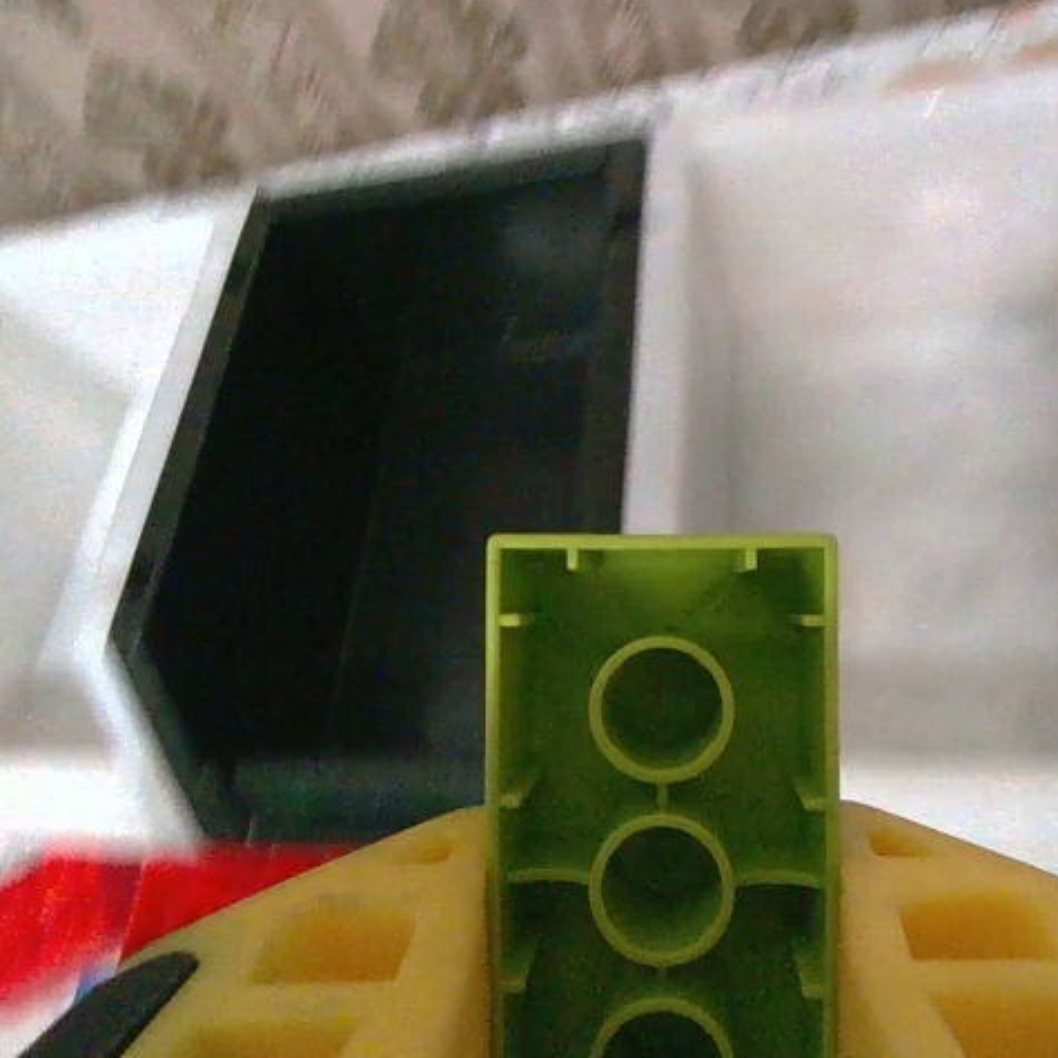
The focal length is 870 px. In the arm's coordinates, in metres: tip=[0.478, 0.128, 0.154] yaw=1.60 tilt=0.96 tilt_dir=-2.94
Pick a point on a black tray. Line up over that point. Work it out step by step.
Black tray: at (408, 435)
Where the gripper would land: (659, 854)
Gap right in the image ≈ -0.115 m
Gap up in the image ≈ 0.158 m
Image right, in the arm's axes = (cos(yaw), sin(yaw)) = (cos(1.60), sin(1.60)) = (-0.029, 1.000)
Image up, in the arm's axes = (-sin(yaw), cos(yaw)) = (-1.000, -0.029)
Move = gap right × image right + gap up × image up = -0.115 × (-0.029, 1.000) + 0.158 × (-1.000, -0.029) = (-0.155, -0.120) m
Goal = tip + move = (0.478, 0.128) + (-0.155, -0.120) = (0.323, 0.008) m
Distance to move = √((-0.155)² + (-0.120)²) = 0.196 m
Lined up before the move (within 0.02 m)? 0.196 ≥ 0.02, so no
